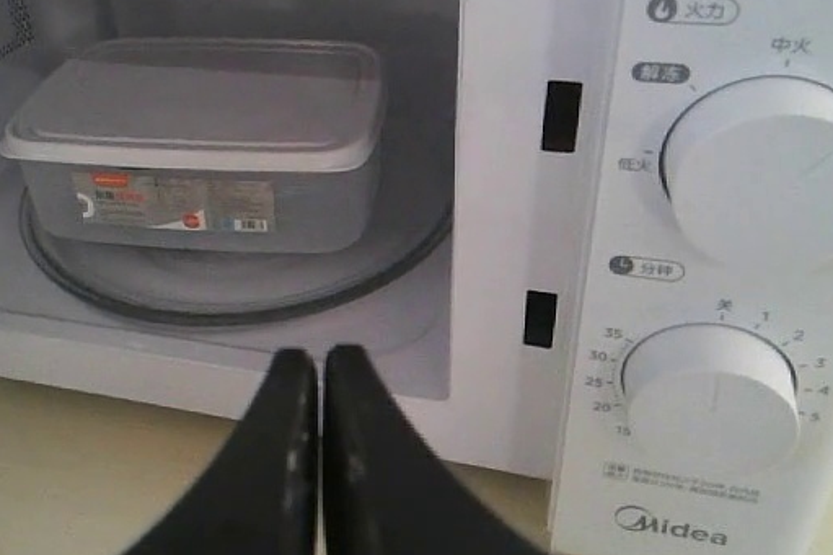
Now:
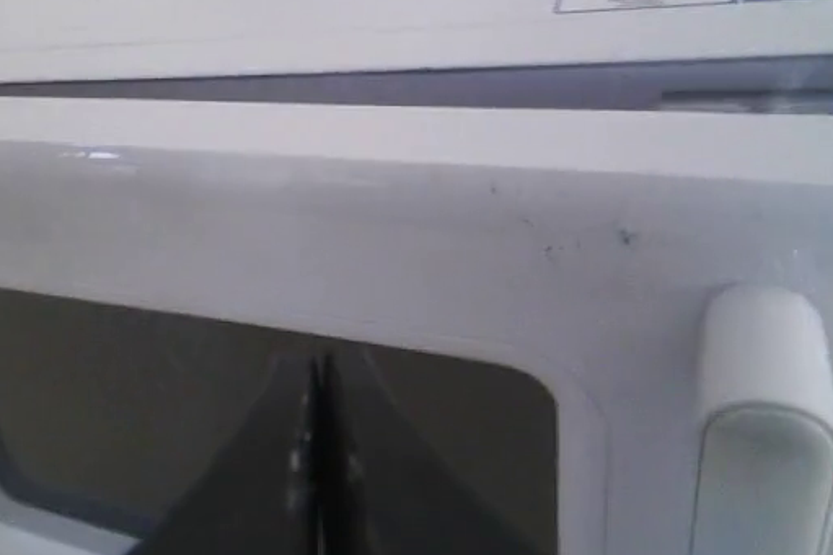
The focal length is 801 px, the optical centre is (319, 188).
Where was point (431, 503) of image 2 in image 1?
on the gripper
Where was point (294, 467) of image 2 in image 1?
on the gripper
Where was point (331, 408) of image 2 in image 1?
on the gripper
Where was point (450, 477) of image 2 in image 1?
on the gripper
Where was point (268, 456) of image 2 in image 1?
on the gripper
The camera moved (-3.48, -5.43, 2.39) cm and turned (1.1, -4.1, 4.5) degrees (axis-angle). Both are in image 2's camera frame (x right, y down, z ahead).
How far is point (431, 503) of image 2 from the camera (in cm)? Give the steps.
In image 1: it moves with the camera, so can't triangulate
Depth by eye: about 7.6 cm
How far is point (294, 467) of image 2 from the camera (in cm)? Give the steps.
In image 1: it moves with the camera, so can't triangulate
Depth by eye: about 8.3 cm
